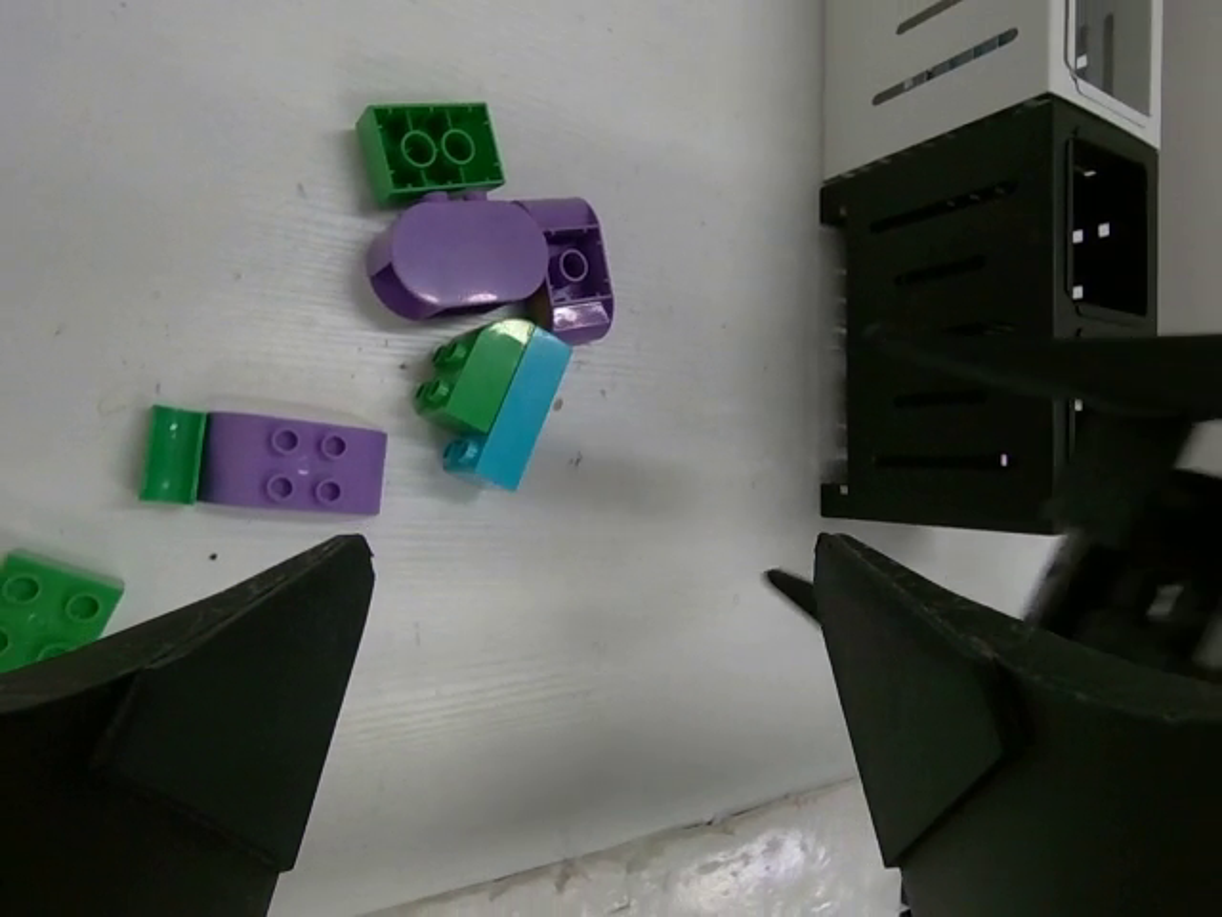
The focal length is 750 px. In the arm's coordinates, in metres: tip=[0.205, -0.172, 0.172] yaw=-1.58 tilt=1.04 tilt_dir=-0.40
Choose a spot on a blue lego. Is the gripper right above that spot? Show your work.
Blue lego: at (499, 457)
Where the gripper would land: (366, 525)
Error right in the image ~ 0.042 m
Error up in the image ~ 0.026 m
Image right, in the arm's axes = (cos(yaw), sin(yaw)) = (cos(-1.58), sin(-1.58)) = (-0.009, -1.000)
Image up, in the arm's axes = (-sin(yaw), cos(yaw)) = (1.000, -0.009)
Move = error right * image right + error up * image up = 0.042 * (-0.009, -1.000) + 0.026 * (1.000, -0.009) = (0.026, -0.042) m
Goal = tip + move = (0.205, -0.172) + (0.026, -0.042) = (0.231, -0.214) m
Distance to move = sqrt(0.026**2 + (-0.042)**2) = 0.049 m
Lined up (within 0.02 m)? 0.049 >= 0.02, so no
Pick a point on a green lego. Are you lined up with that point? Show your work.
Green lego: at (422, 148)
Where the gripper would land: (366, 525)
Error right in the image ~ 0.014 m
Error up in the image ~ 0.142 m
Image right, in the arm's axes = (cos(yaw), sin(yaw)) = (cos(-1.58), sin(-1.58)) = (-0.009, -1.000)
Image up, in the arm's axes = (-sin(yaw), cos(yaw)) = (1.000, -0.009)
Move = error right * image right + error up * image up = 0.014 * (-0.009, -1.000) + 0.142 * (1.000, -0.009) = (0.142, -0.015) m
Goal = tip + move = (0.205, -0.172) + (0.142, -0.015) = (0.347, -0.187) m
Distance to move = sqrt(0.142**2 + (-0.015)**2) = 0.143 m
Lined up (within 0.02 m)? 0.143 >= 0.02, so no
